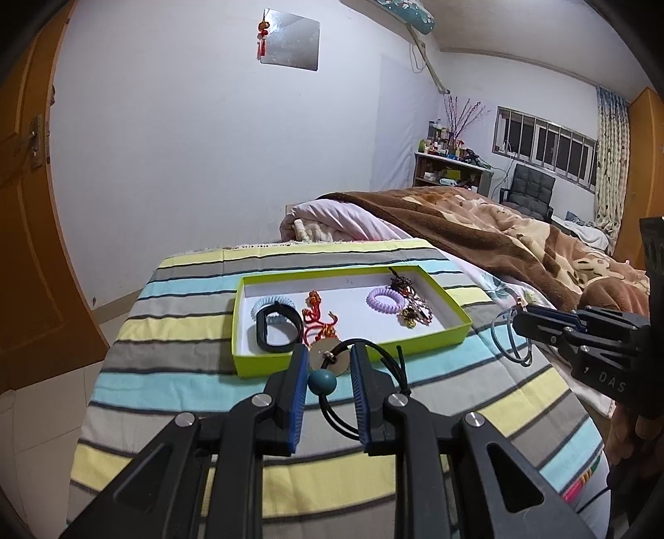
**Question:** Which would the camera see as farther away: the lime-green tray at column 452, row 335 or the brown blanket at column 477, row 236?
**Answer:** brown blanket

**Question:** Which would the camera see as farther away: the striped bedspread at column 174, row 386 or the red charm at column 318, row 317?
**Answer:** red charm

**Question:** Which would the camera see as farther away: the teal bead at column 322, row 382 or the spot at pixel column 443, row 122?
**Answer:** spot at pixel column 443, row 122

**Question:** Which would the camera see as farther away: the spot at pixel column 476, row 322 or the spot at pixel column 516, row 166?
**Answer:** spot at pixel column 516, row 166

**Question:** Which would the camera see as farther away: the spot at pixel column 398, row 307 or the spot at pixel column 482, row 141?
**Answer:** spot at pixel column 482, row 141

**Question:** Which would the camera see as farther away: the spot at pixel column 384, row 182 or the spot at pixel column 393, row 487?
**Answer:** spot at pixel column 384, row 182

